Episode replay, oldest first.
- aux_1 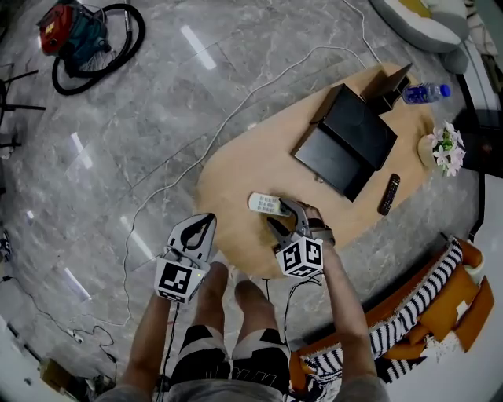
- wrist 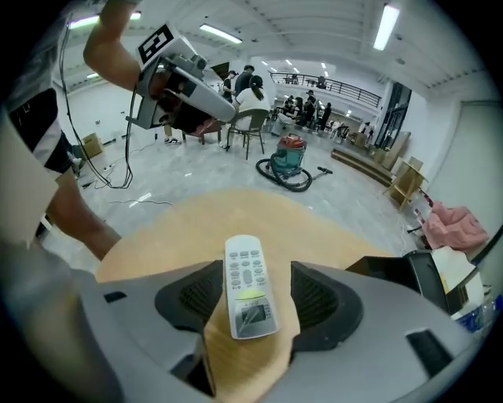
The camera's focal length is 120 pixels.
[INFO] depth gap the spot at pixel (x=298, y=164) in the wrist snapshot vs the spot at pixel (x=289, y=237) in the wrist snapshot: 1.118m
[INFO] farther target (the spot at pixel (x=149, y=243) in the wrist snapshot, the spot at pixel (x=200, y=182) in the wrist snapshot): the spot at pixel (x=200, y=182) in the wrist snapshot
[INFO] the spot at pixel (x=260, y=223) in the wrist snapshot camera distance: 0.225m
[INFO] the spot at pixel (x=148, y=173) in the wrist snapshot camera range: 1.170m
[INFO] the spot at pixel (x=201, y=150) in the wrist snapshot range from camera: 1.763m
